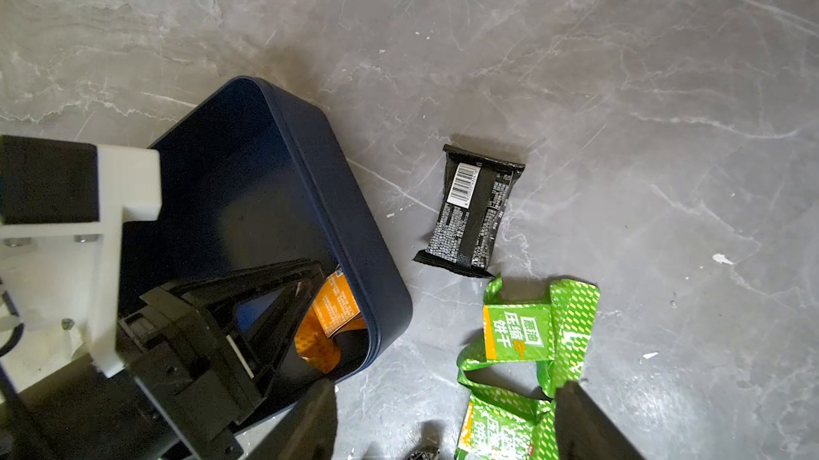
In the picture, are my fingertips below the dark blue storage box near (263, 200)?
yes
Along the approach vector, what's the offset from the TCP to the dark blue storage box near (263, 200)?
roughly 17.9 centimetres
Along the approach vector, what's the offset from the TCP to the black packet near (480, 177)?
roughly 13.6 centimetres
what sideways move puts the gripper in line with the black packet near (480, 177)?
right: 2.7 centimetres
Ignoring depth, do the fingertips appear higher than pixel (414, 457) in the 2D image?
yes
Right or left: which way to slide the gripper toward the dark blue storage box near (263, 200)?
left
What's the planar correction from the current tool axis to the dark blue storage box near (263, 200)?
left: 14.3 centimetres, down: 2.3 centimetres
